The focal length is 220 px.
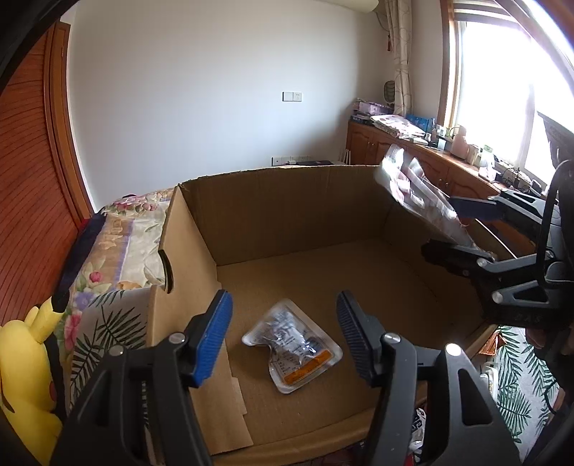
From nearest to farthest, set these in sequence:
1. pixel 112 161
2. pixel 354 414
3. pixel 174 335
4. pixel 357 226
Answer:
1. pixel 174 335
2. pixel 354 414
3. pixel 357 226
4. pixel 112 161

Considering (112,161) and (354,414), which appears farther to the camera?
(112,161)

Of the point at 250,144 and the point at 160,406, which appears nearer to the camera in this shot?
the point at 160,406

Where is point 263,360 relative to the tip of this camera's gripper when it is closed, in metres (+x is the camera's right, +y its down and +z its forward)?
(-0.021, 0.081, 0.055)

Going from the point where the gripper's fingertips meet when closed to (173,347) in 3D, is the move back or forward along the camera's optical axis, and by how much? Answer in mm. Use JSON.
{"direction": "back", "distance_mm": 65}

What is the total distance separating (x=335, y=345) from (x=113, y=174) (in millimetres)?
2078

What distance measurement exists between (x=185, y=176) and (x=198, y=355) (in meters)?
1.939

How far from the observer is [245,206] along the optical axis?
0.244 metres

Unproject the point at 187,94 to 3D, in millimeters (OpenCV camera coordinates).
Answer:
(-756, -1098, 1306)

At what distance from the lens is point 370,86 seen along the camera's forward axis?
1.677 m

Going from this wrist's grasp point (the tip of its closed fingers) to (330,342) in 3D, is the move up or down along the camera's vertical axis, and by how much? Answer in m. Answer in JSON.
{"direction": "down", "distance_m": 0.066}

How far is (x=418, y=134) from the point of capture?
51.45 inches

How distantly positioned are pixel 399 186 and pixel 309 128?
6.395 feet

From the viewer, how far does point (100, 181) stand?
55.03 inches

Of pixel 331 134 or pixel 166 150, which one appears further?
pixel 331 134

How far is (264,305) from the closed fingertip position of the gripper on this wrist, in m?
0.117

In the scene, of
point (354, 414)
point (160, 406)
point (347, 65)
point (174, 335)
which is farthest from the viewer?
point (347, 65)

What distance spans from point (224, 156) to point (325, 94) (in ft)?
3.477

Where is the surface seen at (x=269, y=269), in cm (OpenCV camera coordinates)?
(-2.1, 4.1, 28.1)

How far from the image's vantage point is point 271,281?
0.266 meters

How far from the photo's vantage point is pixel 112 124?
3.866 feet

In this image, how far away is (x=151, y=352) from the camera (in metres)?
0.067

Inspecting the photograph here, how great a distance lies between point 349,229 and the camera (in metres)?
0.312

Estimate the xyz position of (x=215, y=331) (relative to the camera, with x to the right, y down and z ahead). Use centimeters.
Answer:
(-3.0, 4.1, 8.6)

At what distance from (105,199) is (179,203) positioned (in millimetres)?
2071

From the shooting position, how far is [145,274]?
1.836 feet

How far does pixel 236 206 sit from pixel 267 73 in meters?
1.733
